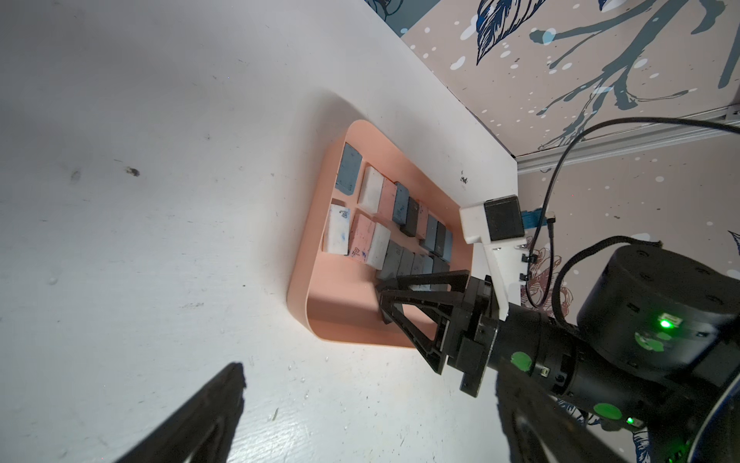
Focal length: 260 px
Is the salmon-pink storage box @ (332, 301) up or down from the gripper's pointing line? down
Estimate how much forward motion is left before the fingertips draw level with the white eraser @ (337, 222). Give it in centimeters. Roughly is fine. 16cm
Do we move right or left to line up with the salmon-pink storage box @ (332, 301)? left
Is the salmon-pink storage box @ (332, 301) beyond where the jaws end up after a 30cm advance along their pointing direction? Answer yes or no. no
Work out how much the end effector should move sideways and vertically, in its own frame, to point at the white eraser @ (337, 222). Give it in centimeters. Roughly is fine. left 3cm / down 2cm
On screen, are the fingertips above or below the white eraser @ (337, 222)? below
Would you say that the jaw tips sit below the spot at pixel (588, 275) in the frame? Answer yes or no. yes
